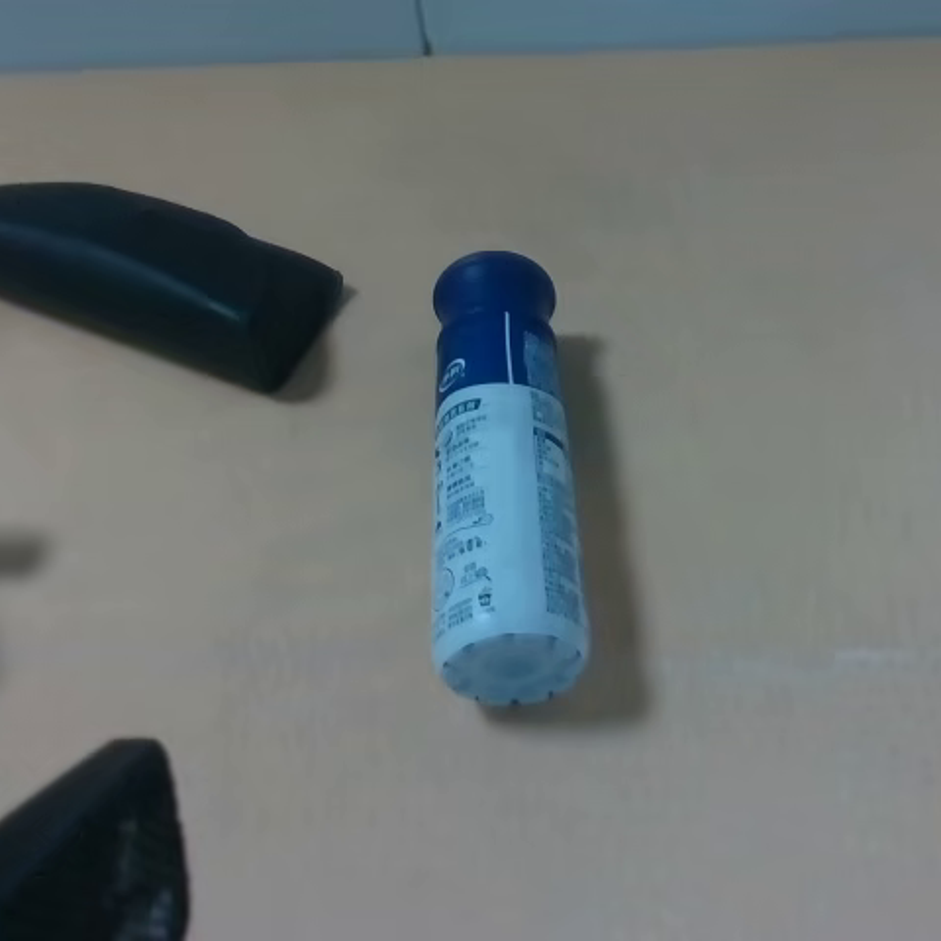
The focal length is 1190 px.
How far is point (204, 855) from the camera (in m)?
0.381
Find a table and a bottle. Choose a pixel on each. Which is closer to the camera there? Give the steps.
Table: pixel (896, 295), depth ~ 54.6 cm
Bottle: pixel (506, 504), depth ~ 38.7 cm
Compare the depths: 38.7 < 54.6
Closer to the camera: bottle
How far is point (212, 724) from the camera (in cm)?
41.3
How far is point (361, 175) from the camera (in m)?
0.618
